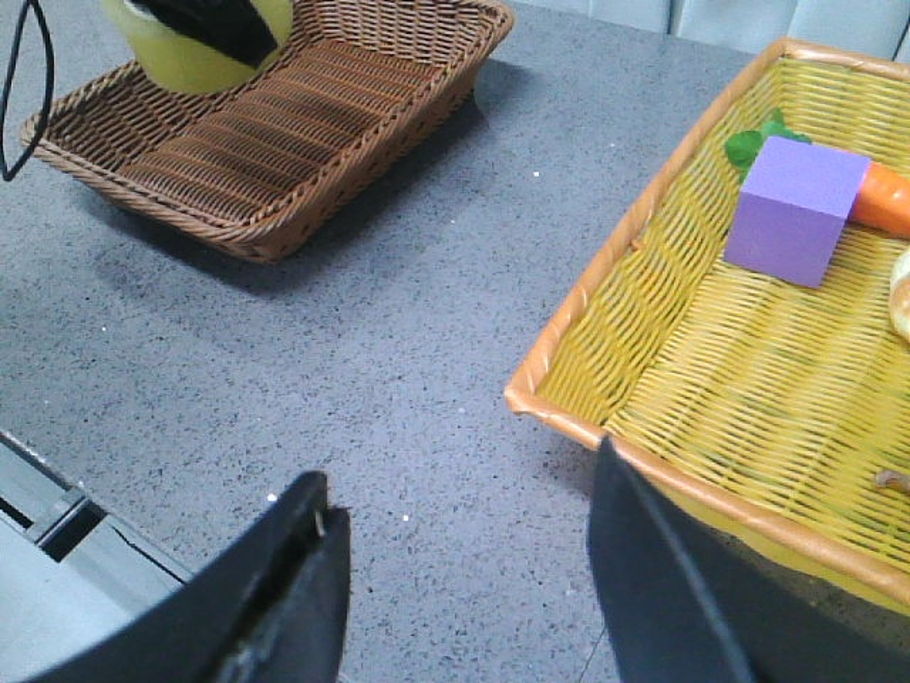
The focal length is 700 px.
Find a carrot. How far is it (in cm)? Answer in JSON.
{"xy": [889, 192], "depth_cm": 44.4}
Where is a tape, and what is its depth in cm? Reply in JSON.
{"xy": [186, 49], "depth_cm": 42.9}
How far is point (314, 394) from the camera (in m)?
0.42
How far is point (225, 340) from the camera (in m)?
0.45
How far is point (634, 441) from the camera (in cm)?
36.5
